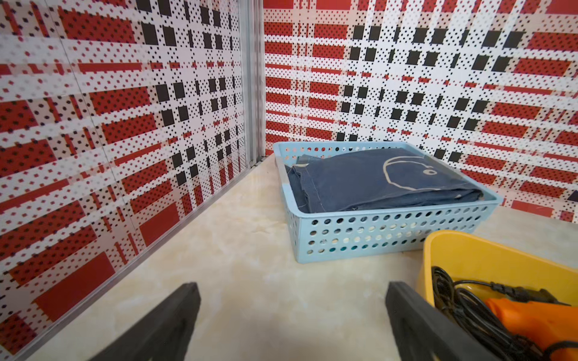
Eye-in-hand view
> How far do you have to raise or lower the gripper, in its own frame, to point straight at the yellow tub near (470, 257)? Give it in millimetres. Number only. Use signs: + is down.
97
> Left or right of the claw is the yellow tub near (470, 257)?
right
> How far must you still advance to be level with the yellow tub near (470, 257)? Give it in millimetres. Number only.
110
